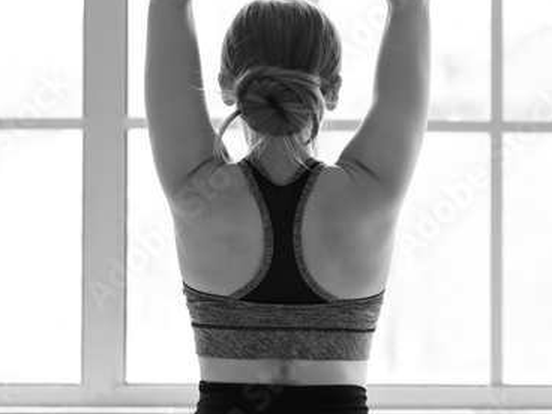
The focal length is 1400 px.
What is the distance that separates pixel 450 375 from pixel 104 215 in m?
0.98

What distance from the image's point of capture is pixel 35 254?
3.63 m

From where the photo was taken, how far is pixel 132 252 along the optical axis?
11.8 ft

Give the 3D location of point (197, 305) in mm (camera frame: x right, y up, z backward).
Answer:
(-128, -161, -2288)

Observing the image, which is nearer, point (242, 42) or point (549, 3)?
point (242, 42)

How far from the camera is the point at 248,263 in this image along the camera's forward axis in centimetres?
224

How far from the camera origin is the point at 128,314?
361 cm

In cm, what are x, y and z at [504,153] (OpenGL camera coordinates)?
(59, 14, -359)

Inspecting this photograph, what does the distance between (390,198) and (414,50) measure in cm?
25

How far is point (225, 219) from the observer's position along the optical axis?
222 centimetres

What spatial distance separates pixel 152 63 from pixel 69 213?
4.63ft

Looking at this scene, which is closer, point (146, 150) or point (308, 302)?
point (308, 302)

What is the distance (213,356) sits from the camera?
7.49 feet

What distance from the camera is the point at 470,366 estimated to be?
3590 mm

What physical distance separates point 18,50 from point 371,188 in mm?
1653

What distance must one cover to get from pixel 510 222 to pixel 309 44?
4.82 ft

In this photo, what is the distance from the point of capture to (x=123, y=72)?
3.56 meters

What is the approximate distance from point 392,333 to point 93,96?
0.98m

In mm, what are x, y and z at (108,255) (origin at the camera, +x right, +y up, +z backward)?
(-424, -124, -3563)

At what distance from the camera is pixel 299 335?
2254mm

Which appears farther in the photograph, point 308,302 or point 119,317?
point 119,317
